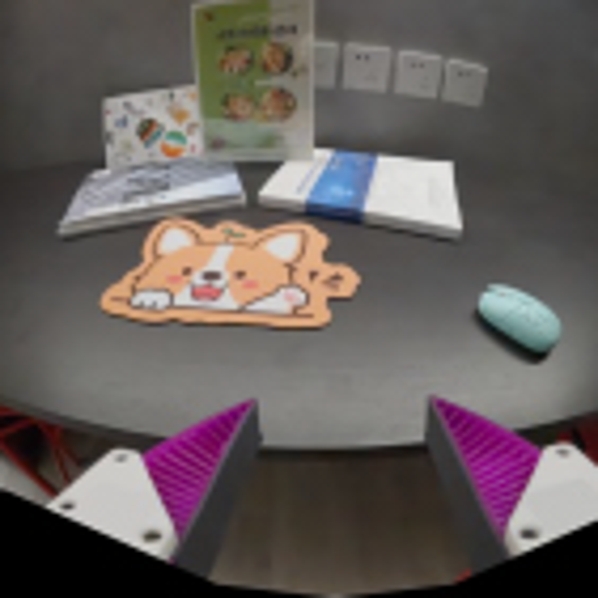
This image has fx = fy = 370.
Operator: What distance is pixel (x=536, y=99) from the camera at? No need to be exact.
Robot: Approximately 0.59 meters.
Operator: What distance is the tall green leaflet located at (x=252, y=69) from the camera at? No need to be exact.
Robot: Approximately 0.54 meters.
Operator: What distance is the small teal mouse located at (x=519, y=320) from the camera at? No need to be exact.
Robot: Approximately 0.33 meters.
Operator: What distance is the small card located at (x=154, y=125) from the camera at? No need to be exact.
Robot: Approximately 0.64 meters.
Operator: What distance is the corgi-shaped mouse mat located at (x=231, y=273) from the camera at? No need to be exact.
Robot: Approximately 0.42 meters.
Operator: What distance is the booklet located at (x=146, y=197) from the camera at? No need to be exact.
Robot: Approximately 0.54 meters.
